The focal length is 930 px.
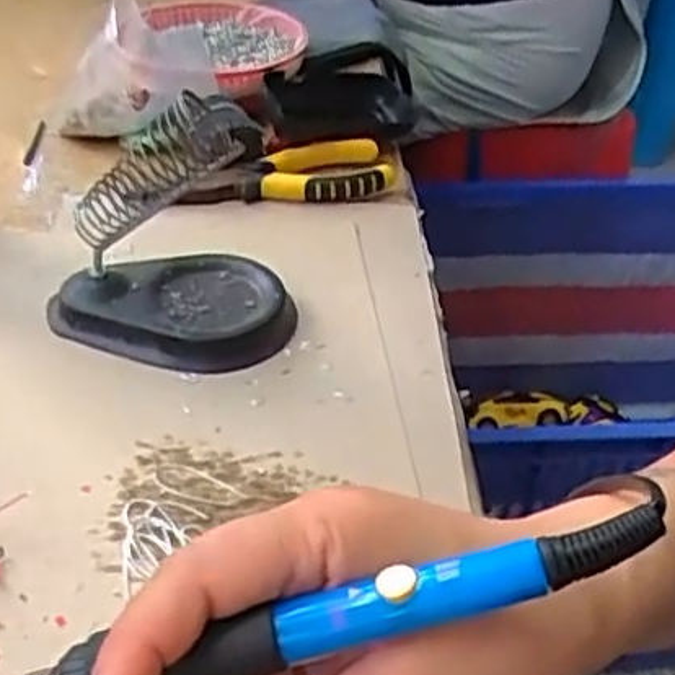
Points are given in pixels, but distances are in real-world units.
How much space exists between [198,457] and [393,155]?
11.68 inches

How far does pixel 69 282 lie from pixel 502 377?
1.032m

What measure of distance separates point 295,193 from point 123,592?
28.8cm

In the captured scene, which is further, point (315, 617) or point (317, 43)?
point (317, 43)

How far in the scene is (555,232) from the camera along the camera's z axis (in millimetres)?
1291

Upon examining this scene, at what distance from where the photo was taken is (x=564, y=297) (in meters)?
1.377

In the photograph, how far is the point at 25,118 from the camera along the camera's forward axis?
660 mm

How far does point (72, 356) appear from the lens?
444mm

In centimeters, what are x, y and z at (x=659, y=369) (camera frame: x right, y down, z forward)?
(50.5, 5.0, 147.7)

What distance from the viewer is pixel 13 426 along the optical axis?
39.6cm

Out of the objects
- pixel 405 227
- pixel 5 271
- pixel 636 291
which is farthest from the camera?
pixel 636 291

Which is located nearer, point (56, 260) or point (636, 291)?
point (56, 260)

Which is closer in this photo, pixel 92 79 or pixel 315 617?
pixel 315 617

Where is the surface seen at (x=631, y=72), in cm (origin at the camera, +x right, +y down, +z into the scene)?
(38.2, -34.4, 120.8)

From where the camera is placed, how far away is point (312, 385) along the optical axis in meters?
0.430

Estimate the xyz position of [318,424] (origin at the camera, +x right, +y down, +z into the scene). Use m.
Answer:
(-0.008, 0.038, 0.410)

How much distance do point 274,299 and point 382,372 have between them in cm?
6.5

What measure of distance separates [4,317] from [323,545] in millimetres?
302

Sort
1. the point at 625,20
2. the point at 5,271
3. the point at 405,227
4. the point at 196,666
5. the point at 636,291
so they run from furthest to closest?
the point at 636,291 > the point at 625,20 > the point at 405,227 > the point at 5,271 > the point at 196,666

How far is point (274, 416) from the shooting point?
41.5cm

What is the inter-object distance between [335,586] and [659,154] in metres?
2.125

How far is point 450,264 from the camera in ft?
4.124

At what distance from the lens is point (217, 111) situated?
55.9cm
